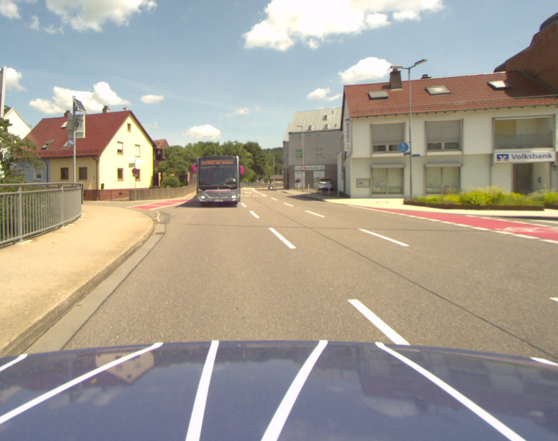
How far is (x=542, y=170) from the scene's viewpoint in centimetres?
2476

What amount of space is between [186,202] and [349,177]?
13.2 m

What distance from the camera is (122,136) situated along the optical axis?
29.5 metres

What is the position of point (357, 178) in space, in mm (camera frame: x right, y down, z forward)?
(5476, -3196, 25081)

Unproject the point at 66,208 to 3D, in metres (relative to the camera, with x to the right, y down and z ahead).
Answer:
(-6.41, -0.31, 8.62)

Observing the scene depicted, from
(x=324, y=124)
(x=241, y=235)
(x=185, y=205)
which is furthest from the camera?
(x=324, y=124)

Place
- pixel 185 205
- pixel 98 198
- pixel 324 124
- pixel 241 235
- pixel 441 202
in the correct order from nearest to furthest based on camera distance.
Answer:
pixel 241 235 → pixel 441 202 → pixel 185 205 → pixel 98 198 → pixel 324 124

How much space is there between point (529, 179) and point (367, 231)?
21211 millimetres

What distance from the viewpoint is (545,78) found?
24394 millimetres

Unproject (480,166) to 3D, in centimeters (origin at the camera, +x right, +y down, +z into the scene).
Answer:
(1309, -378, 2437)

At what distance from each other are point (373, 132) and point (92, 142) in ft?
81.5

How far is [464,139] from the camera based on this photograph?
2384 centimetres

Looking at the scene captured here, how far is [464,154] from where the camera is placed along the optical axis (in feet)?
78.5

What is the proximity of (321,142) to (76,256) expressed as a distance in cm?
4354

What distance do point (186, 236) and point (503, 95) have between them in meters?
24.8

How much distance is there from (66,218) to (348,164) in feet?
75.5

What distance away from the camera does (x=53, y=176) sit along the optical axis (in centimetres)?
2781

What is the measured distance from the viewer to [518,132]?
25.0 m

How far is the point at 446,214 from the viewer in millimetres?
15708

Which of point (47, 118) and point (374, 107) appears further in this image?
point (47, 118)

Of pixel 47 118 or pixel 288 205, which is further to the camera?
pixel 47 118

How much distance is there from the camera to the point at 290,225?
1185cm
